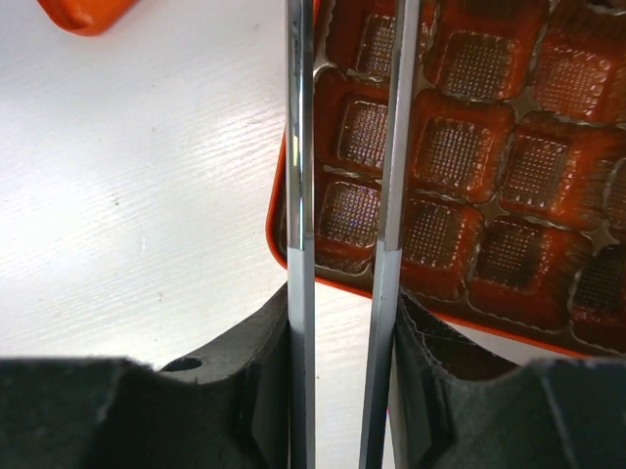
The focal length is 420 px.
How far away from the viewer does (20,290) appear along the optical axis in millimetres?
307

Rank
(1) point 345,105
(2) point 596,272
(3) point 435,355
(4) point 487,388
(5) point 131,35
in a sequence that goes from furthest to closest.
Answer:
(5) point 131,35 > (1) point 345,105 > (2) point 596,272 > (3) point 435,355 > (4) point 487,388

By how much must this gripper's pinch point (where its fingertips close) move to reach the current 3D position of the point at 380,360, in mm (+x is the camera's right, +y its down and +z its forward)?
(6, 13, -49)

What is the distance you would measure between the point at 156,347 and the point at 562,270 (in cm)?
24.1

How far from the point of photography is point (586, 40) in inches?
6.42

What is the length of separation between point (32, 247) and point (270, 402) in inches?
11.22

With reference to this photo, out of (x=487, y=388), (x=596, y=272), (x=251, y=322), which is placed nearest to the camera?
(x=487, y=388)

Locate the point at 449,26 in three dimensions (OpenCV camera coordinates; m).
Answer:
(0.060, -0.092, 0.182)

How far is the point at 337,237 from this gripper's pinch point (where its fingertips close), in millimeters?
60

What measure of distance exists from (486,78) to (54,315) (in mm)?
306

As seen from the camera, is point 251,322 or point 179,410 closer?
point 179,410

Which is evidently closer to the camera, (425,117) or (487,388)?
(487,388)

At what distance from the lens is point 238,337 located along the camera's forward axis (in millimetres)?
93

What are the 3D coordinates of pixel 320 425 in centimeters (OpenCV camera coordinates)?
(0.5, 11.5, 25.4)

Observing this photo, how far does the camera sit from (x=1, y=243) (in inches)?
12.08

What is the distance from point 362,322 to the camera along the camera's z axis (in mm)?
239

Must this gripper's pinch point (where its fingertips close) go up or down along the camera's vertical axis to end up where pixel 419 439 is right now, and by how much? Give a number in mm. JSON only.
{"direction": "down", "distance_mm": 18}

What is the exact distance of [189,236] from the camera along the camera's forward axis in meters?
0.264

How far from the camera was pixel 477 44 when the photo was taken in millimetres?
180

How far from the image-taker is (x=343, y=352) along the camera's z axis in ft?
0.802

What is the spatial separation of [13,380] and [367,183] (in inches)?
6.98

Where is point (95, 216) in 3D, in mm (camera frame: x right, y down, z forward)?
(-139, -12, 282)

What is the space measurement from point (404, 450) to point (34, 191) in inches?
11.71

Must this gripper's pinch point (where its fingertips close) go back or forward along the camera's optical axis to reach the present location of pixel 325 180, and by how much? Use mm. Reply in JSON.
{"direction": "forward", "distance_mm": 57}

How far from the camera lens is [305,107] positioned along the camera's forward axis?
0.302 ft

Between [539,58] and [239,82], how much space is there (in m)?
0.156
